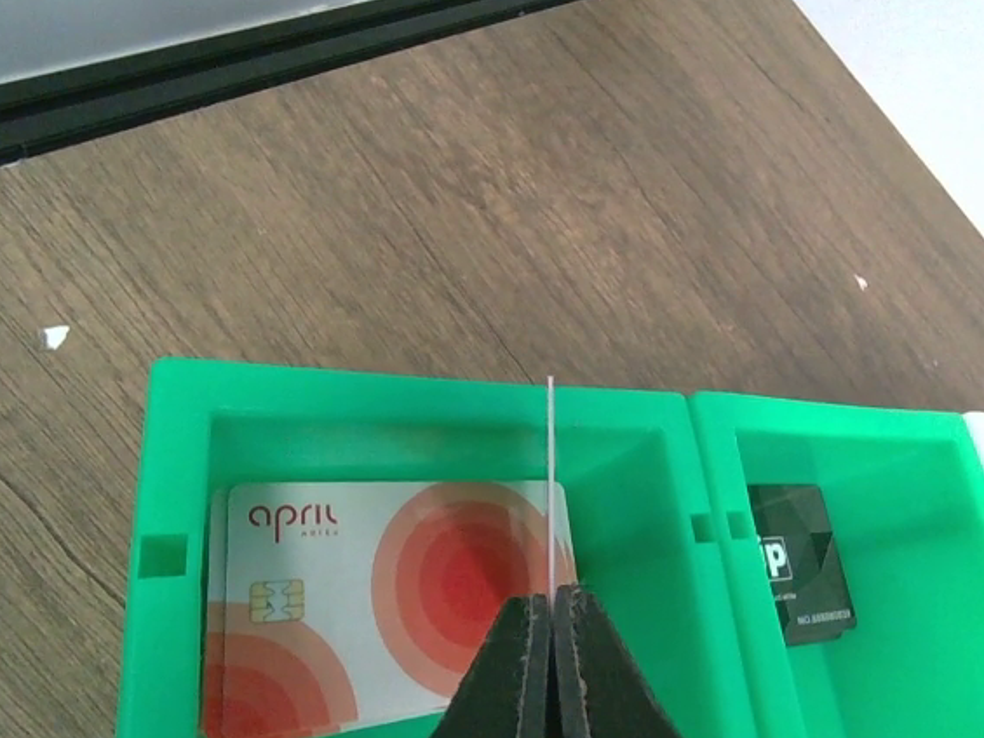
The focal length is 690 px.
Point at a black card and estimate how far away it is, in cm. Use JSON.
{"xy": [791, 516], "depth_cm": 25.1}
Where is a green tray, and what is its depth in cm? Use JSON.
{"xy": [934, 702], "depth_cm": 22.5}
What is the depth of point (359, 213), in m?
0.243
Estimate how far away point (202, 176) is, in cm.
22.1
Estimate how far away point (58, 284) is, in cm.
18.9
